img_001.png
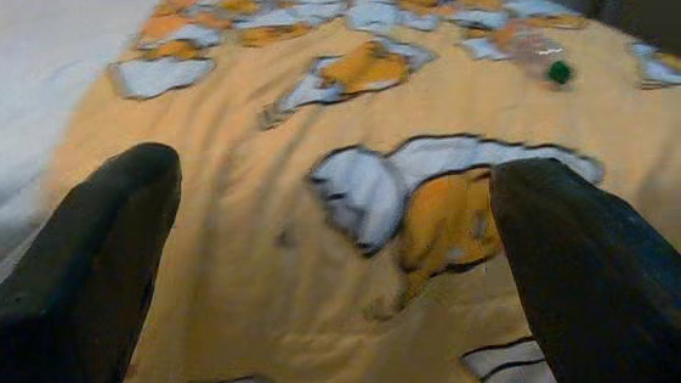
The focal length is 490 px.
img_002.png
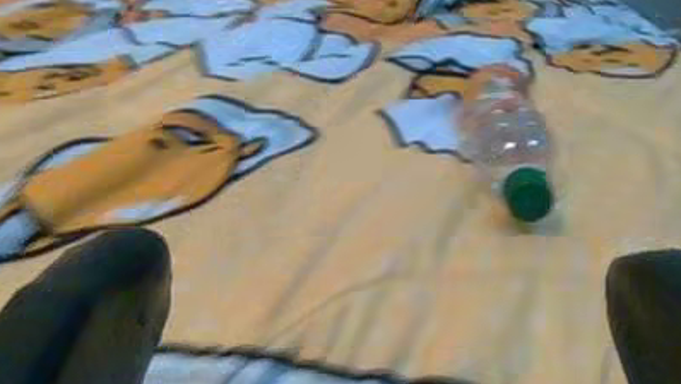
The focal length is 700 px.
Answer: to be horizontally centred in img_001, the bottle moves left.
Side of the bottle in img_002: right.
